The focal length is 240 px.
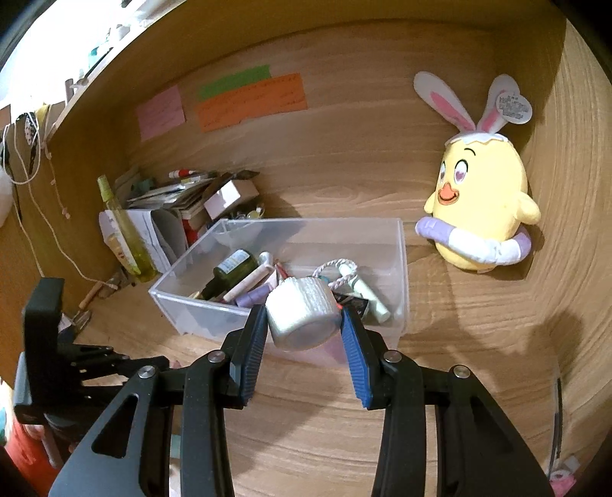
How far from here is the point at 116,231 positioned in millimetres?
328

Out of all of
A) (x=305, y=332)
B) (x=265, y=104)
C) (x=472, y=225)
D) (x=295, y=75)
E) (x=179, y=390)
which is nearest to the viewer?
(x=179, y=390)

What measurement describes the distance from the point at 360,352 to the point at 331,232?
9.00 inches

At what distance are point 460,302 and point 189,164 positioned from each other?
523 mm

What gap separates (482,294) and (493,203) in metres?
0.114

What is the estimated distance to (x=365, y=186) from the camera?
1.232 ft

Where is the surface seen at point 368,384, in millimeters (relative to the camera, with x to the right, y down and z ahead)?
(22, 43, 67)

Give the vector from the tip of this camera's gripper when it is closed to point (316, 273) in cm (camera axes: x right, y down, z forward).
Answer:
(1.9, -1.1, 19.4)

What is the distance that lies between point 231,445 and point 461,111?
45.8 cm

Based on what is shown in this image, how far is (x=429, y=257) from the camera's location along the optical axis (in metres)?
0.308

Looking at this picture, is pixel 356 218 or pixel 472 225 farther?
pixel 356 218

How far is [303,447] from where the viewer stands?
14.5 centimetres

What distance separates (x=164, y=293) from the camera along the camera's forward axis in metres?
0.222

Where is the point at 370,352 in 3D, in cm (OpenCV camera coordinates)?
(2.6, 3.7, 8.0)

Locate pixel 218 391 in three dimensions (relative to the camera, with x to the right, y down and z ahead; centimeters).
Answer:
(-2.7, 4.5, 6.5)

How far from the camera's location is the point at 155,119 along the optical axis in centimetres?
37.9

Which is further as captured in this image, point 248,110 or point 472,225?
point 248,110

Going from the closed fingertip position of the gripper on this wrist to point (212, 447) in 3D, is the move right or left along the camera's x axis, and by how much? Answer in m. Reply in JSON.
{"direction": "left", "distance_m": 0.023}

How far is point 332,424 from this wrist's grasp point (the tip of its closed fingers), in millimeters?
112

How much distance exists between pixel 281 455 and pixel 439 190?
33.9 centimetres

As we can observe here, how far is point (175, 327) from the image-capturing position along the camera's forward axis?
0.856ft

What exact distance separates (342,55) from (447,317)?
381 mm

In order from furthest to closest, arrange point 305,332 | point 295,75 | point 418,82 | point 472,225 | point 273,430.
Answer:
point 295,75 → point 418,82 → point 472,225 → point 273,430 → point 305,332

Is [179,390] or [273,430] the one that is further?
[273,430]

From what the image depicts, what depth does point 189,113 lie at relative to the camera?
36.2 centimetres

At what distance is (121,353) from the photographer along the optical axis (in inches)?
9.74

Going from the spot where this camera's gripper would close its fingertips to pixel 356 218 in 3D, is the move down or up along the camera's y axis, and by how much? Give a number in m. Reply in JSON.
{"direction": "up", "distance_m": 0.079}
